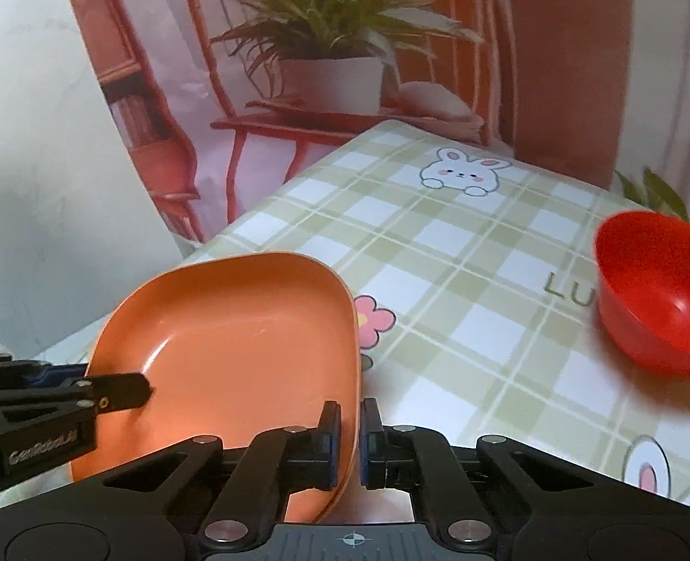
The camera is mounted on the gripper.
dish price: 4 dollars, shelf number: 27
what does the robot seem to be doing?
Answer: it looks like the grippers are holding an orange dish up on its side, maybe to move it or put it down.
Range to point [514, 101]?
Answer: 38.4 centimeters
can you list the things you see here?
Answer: there's an orange dish, a red bowl, a checkered tablecloth with cartoon prints, a potted plant in the background and some black grippers.
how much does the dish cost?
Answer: the dish costs 4 dollars.
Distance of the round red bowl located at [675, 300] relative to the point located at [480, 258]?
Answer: 15.2 centimeters
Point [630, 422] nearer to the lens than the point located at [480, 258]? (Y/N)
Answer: Y
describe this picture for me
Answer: black robot grippers hold a tilted orange dish over a green and white checkered tablecloth, with a red bowl off to the right and a scene with a plant and reddish furniture behind.
